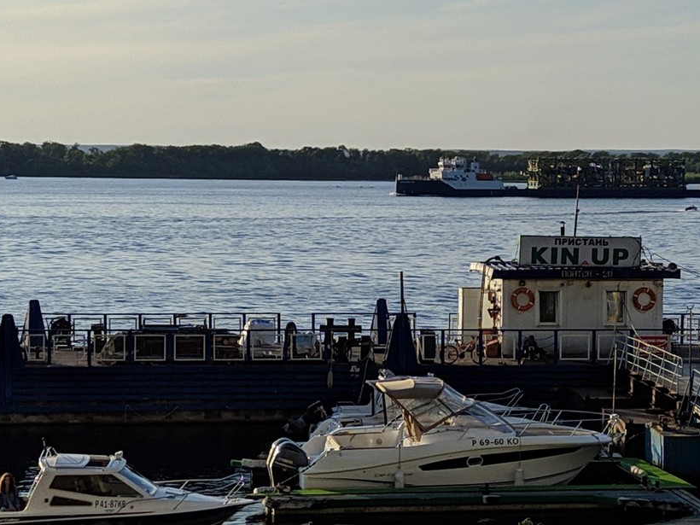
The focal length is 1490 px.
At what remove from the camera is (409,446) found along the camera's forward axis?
33597 millimetres

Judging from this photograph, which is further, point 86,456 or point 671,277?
point 671,277

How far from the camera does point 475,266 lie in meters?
48.8

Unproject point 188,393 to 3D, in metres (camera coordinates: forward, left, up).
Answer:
(43.39, 4.70, -3.85)

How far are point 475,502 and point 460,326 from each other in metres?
16.1

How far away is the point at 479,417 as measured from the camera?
34.4 m

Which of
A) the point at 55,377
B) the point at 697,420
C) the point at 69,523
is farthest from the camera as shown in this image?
the point at 55,377

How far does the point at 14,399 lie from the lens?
143ft

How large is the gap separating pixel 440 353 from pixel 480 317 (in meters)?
2.58

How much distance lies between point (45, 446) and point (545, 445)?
1115cm

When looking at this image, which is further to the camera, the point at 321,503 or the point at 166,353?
the point at 166,353

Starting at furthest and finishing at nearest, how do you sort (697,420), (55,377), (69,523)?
(55,377) → (697,420) → (69,523)

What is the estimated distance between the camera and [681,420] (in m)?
37.0

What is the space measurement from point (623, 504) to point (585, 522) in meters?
0.91

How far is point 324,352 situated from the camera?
4459cm

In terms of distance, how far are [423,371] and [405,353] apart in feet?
2.73

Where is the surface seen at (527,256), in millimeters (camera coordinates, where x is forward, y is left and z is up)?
(45261, -5448, 168)

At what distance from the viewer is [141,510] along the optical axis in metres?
30.2

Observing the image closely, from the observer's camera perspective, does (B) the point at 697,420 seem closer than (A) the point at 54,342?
Yes

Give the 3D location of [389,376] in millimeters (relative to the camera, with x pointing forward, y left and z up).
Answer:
(40108, -1083, -3107)

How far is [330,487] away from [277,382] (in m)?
10.6

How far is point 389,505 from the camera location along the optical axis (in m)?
32.4

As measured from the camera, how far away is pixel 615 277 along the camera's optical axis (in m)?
45.0
